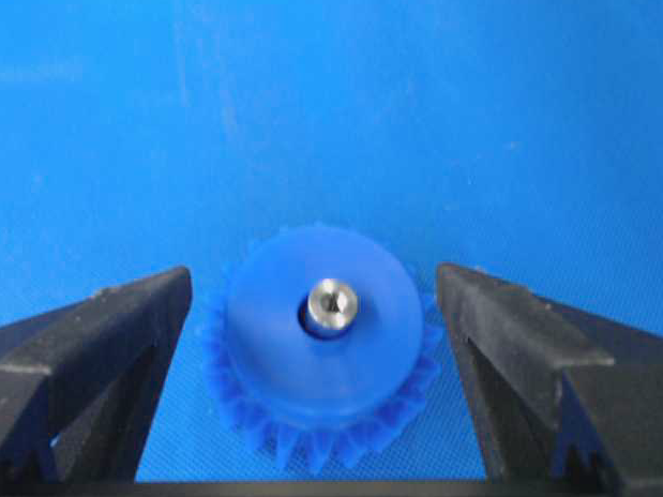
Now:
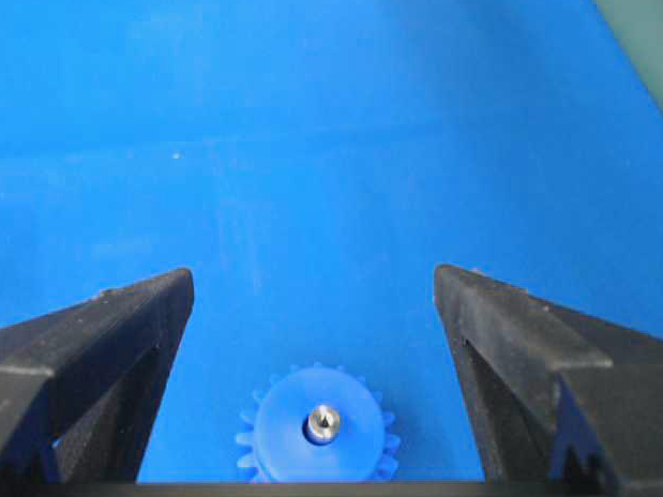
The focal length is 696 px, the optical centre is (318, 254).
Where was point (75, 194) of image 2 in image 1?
out of view
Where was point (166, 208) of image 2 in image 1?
[106, 23]
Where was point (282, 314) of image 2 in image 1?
[267, 165]
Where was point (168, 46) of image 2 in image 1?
out of view
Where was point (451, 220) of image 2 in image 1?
[499, 45]
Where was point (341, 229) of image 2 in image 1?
[349, 55]
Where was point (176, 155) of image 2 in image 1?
out of view
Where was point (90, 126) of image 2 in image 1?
out of view
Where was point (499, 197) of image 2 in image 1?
[564, 17]
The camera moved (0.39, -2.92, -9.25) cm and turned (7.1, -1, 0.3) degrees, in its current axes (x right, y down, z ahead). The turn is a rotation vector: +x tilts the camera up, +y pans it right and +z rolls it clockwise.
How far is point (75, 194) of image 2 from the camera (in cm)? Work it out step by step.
In image 1: out of view, so can't triangulate
Estimated depth ≈ 36.2 cm
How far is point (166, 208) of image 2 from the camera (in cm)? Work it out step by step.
In image 1: (106, 23)
Lens distortion: small
Without the rotation = (106, 23) rotated by (-7.1, 1, -0.3) degrees = (125, 117)
Parallax in y = 117 - 208 = -91 px
Pixels from centre = 117 - 254 = -137 px
Depth = (focal length * move down - pixels from centre * move ahead) / parallax = (696 * (-2.92) - (-137) * (-9.25)) / (-91) = (-2032.32 - 1267.25) / (-91) = -3299.57 / (-91) = 36.3 cm
